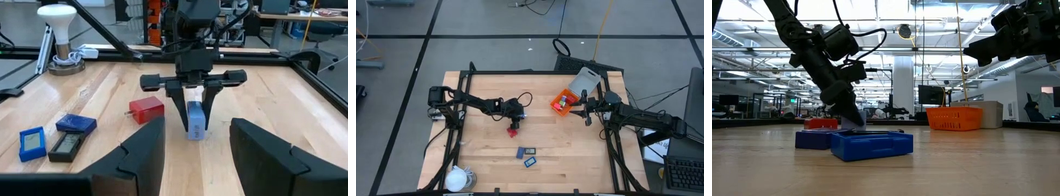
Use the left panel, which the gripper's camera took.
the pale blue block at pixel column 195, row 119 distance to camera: 38.7 cm
